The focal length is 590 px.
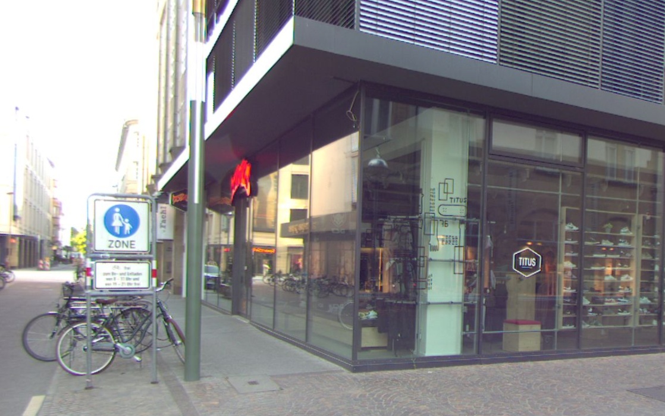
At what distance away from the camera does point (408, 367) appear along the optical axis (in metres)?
7.99

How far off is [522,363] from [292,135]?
6489 millimetres

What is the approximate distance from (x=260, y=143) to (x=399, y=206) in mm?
9351

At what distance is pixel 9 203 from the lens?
66.2 meters

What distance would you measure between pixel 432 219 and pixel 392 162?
496 centimetres

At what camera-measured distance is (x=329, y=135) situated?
12124mm

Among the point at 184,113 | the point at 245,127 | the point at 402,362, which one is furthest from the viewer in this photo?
the point at 245,127

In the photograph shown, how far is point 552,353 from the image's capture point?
9043 mm

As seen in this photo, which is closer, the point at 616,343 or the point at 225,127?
the point at 616,343

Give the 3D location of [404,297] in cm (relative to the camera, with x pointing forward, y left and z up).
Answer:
(897, -113, -132)

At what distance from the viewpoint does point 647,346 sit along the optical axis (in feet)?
32.3

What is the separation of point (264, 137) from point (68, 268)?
6079 mm

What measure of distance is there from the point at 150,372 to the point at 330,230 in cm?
310

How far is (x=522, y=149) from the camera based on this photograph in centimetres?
951

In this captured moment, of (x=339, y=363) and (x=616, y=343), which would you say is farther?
(x=616, y=343)

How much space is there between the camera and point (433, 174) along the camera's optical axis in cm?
900

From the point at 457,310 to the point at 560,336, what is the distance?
6.43 ft

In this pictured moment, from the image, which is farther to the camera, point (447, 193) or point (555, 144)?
point (555, 144)

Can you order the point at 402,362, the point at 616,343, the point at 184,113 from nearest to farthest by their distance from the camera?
the point at 184,113, the point at 402,362, the point at 616,343

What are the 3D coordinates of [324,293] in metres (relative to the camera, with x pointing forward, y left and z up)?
(29.80, 0.36, -4.17)

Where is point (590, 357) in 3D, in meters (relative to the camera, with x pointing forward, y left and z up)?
(8.91, -4.22, -2.32)

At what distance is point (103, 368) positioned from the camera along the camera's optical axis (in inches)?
286

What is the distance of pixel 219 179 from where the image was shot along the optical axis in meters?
19.8
